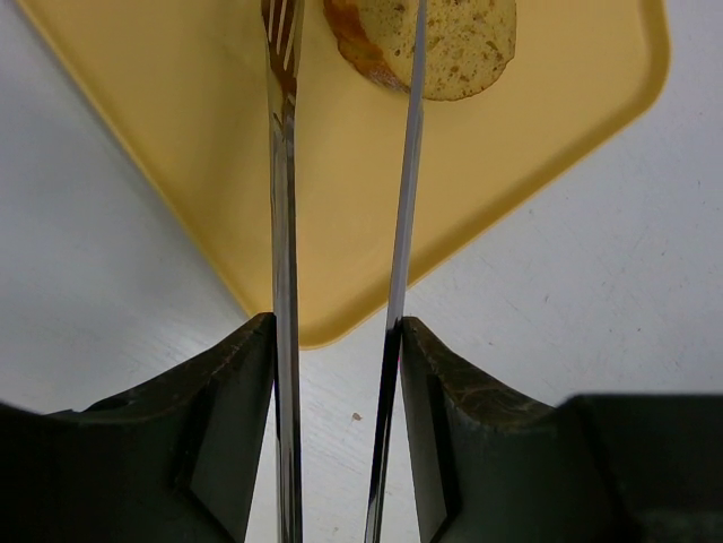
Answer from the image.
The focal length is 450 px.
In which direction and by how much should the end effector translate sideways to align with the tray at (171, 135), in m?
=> 0.075 m left
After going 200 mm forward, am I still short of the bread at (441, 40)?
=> No
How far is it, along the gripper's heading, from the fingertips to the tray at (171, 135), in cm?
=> ~8.7 cm
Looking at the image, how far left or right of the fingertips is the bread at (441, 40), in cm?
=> 4.5 cm right
